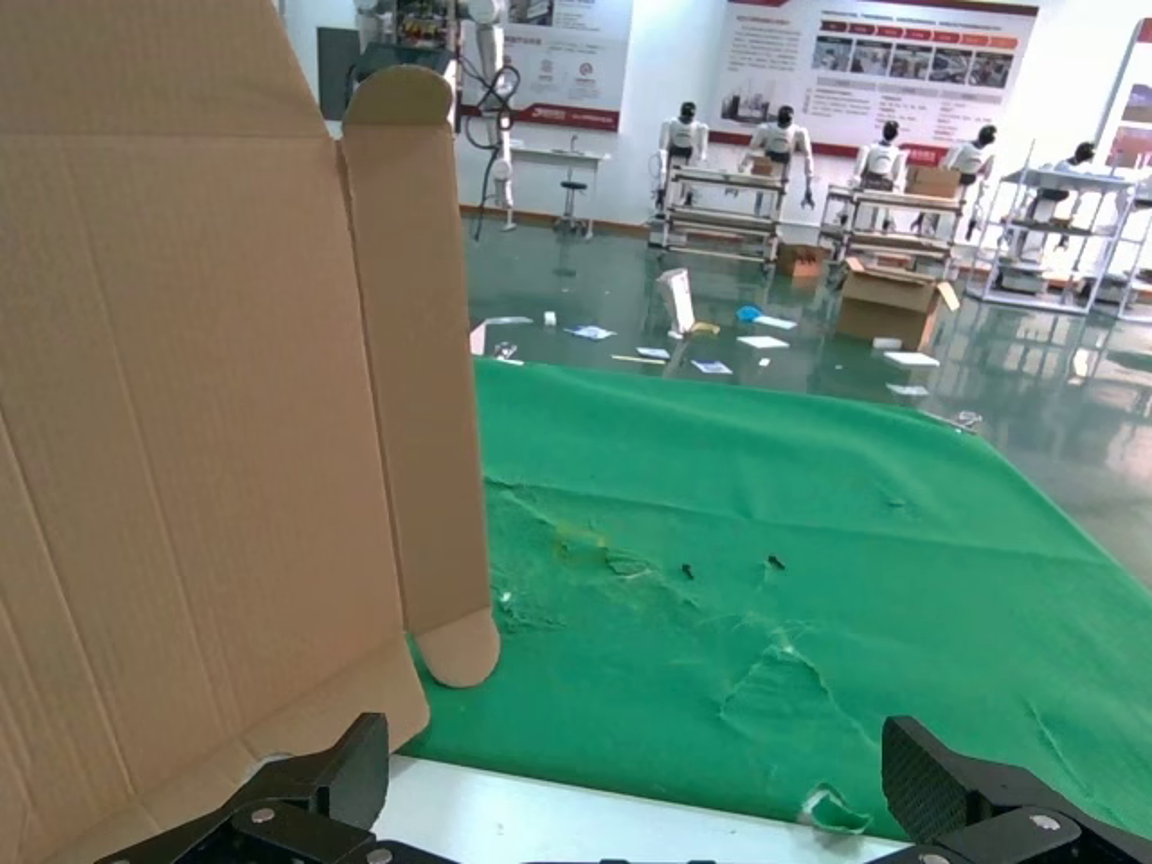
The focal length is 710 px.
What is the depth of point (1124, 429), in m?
3.656
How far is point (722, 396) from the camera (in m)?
0.783
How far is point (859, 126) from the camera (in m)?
5.936
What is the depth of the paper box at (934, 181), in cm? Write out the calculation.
True span ≈ 39.5 cm
Edge pixels: (908, 179), (958, 184)
Span in pixels = sqrt((958 - 908)^2 + (184 - 179)^2) = 50 px
Distance = focal length * true span / span in pixels = 710 * 39.5 / 50 = 560.9 cm
